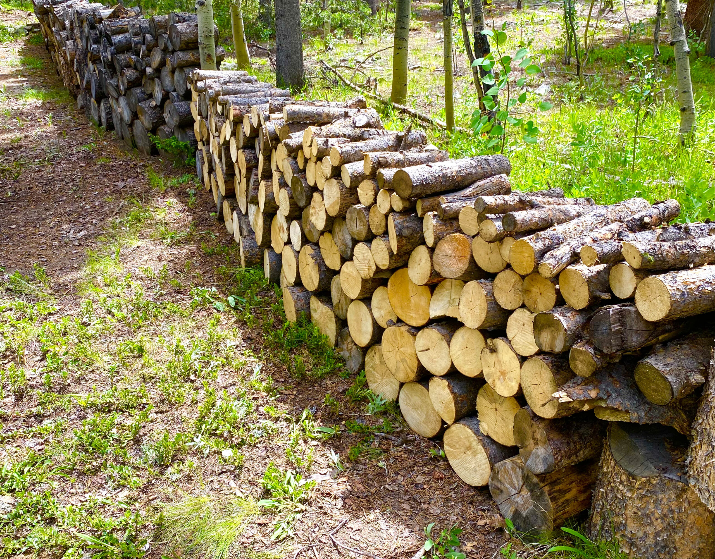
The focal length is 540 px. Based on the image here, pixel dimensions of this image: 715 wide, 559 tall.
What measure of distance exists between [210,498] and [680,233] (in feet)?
9.08

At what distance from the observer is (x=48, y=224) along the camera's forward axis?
6367 mm

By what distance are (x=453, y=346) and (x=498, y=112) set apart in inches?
95.0

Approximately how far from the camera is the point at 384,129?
4.53m

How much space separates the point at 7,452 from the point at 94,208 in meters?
3.98

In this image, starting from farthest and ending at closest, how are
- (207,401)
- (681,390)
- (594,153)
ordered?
(594,153)
(207,401)
(681,390)

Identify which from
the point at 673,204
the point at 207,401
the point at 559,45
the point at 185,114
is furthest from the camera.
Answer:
the point at 559,45

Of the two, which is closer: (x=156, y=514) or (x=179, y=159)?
(x=156, y=514)

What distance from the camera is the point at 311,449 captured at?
3.42 meters

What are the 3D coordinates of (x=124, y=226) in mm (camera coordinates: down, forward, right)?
(-605, 6188, -2665)

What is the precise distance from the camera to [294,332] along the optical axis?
14.7 ft

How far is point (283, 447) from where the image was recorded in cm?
346

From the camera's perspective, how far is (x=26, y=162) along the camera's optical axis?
7914 mm

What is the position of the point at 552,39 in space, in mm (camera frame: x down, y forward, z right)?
(-5697, 12844, 4636)

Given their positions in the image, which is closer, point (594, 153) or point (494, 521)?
point (494, 521)

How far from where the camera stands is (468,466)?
10.2 feet

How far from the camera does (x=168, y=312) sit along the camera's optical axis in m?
4.75

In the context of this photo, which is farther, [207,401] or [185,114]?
[185,114]

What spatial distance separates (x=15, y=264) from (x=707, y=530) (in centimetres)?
602

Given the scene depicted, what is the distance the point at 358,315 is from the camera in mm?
3912

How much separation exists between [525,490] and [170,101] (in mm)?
6819

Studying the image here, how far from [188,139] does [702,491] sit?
694 centimetres

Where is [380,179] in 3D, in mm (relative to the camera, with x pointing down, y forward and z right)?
(-615, 3334, 140)
